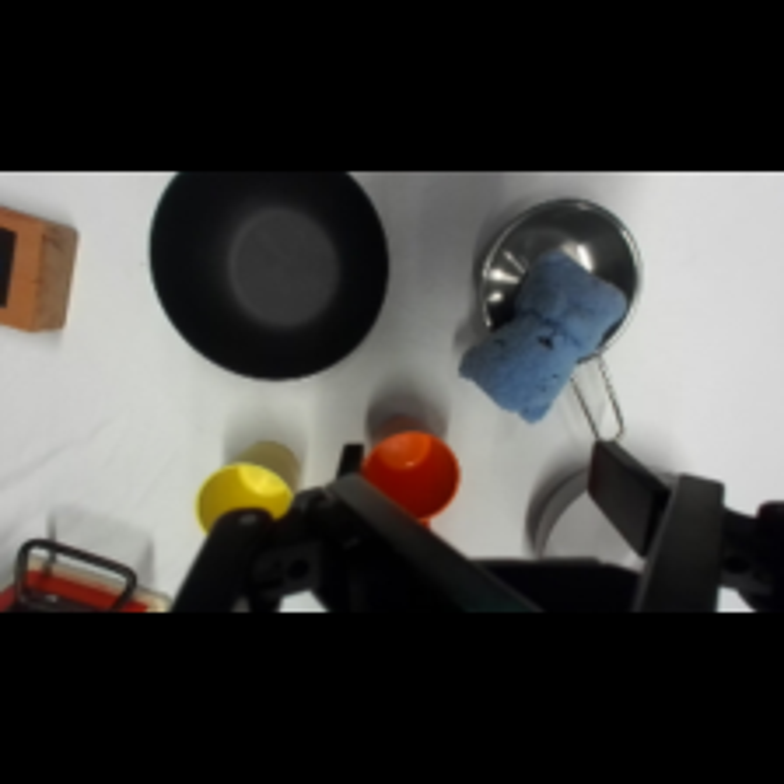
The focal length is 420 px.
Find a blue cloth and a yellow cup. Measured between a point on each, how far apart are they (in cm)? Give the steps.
Blue cloth: pixel (565, 313), depth ≈ 30.7 cm
Yellow cup: pixel (274, 474), depth ≈ 33.5 cm
Offset across the image ≈ 25.0 cm
Depth offset = 33.5 − 30.7 = 2.8 cm
Straight-line distance = √(offset across the image² + depth offset²) = √(25.0² + 2.8²) = 25.2 cm
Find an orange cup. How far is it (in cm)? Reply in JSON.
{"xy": [418, 470], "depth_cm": 41.3}
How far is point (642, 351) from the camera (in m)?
0.411
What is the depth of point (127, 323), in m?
0.376
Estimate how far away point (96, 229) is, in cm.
35.8
